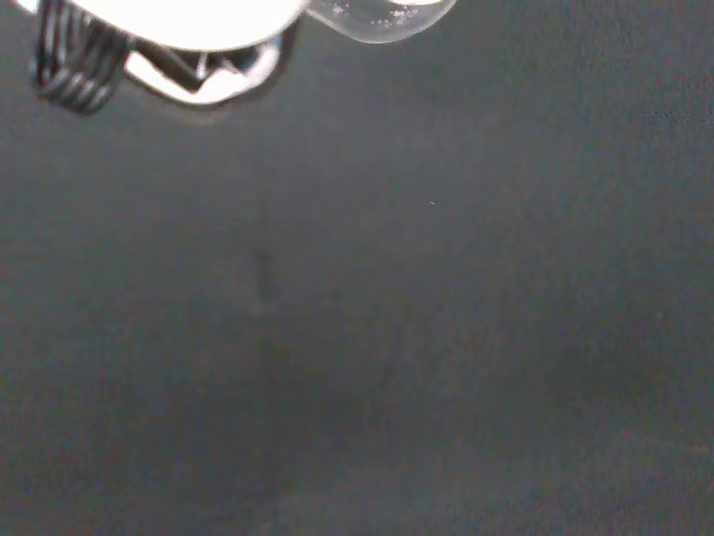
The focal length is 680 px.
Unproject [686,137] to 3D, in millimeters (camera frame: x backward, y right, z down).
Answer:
(-308, 146, -59)

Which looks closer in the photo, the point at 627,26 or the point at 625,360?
the point at 625,360

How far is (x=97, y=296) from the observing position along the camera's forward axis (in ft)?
0.771

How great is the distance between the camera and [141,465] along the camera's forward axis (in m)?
0.221

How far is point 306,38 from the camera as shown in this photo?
28.5cm

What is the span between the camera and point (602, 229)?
285 millimetres

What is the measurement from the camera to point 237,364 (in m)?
0.237

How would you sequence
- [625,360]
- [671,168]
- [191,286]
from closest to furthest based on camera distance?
[191,286] → [625,360] → [671,168]

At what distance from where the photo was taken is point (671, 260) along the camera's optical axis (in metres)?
0.286

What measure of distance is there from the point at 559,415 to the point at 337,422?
8.4 cm

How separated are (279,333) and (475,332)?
74 millimetres

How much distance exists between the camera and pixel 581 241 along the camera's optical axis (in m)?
0.281

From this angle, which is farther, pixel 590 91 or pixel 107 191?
pixel 590 91

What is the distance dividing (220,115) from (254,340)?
90mm

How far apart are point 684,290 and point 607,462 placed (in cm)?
8.1

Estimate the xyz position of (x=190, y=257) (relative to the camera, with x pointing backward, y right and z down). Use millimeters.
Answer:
(-246, -61, -4)

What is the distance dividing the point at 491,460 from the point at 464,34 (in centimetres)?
18.1

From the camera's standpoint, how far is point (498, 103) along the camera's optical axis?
0.964ft

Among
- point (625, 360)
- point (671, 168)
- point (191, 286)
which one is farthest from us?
point (671, 168)

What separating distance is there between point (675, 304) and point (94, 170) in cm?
23.3

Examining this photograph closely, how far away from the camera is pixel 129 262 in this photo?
24.1 centimetres

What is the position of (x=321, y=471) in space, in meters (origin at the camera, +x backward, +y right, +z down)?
(-0.231, -0.013, 0.069)

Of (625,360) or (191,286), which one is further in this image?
(625,360)
